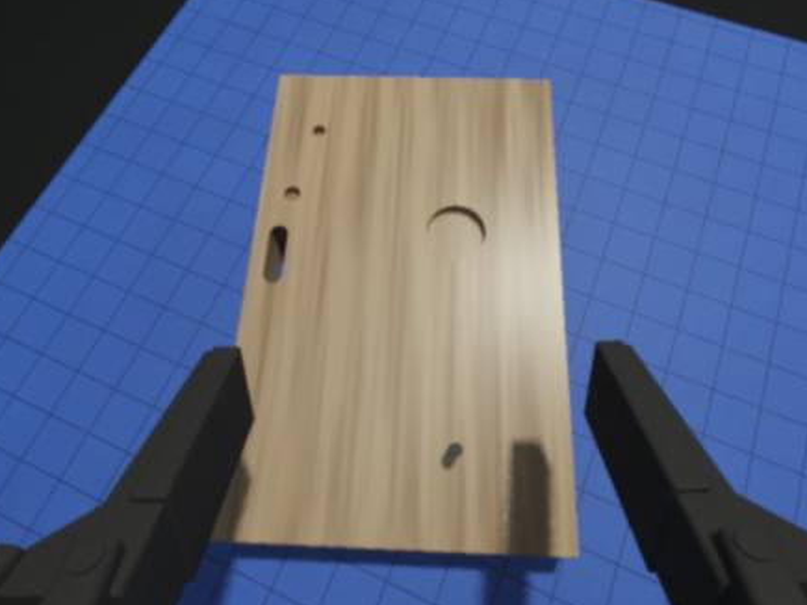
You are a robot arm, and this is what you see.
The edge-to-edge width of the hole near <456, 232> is 0.021 m.
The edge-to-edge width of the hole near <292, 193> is 0.006 m.
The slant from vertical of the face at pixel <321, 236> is 90°.
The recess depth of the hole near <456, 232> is 0.004 m.
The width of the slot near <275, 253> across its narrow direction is 0.007 m.
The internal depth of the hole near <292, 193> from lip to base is 0.003 m.
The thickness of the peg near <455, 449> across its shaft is 0.004 m.
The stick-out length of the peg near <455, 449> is 0.009 m.
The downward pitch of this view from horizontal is 74°.
